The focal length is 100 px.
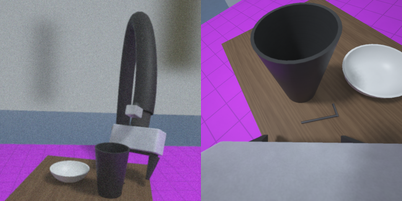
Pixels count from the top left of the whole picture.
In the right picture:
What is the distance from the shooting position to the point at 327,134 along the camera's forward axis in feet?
0.48

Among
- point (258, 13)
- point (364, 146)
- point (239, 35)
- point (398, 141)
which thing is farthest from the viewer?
point (258, 13)

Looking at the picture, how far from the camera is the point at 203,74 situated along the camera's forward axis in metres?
0.20

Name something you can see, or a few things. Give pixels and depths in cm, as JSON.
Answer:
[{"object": "cup", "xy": [297, 42], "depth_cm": 12.8}, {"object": "bowl", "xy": [379, 71], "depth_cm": 17.9}, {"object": "hex key", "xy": [323, 117], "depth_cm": 15.3}]

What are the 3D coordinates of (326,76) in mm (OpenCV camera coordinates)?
(43, -42, 184)

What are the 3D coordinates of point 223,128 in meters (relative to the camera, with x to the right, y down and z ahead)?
(-0.129, 0.046, 0.157)

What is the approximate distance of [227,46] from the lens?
0.23 meters

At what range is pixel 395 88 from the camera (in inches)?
6.15

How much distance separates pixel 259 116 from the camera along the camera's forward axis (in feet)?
0.53

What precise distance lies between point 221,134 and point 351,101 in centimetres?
21.3

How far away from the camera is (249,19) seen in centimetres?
27.1

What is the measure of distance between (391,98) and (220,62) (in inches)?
13.11

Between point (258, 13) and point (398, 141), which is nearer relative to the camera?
point (398, 141)

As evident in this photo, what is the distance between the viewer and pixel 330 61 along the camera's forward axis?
0.20 meters

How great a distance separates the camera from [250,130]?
0.15 meters

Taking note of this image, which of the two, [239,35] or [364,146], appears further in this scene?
[239,35]

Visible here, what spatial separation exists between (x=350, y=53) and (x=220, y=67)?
0.26m

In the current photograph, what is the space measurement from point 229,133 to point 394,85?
262 millimetres
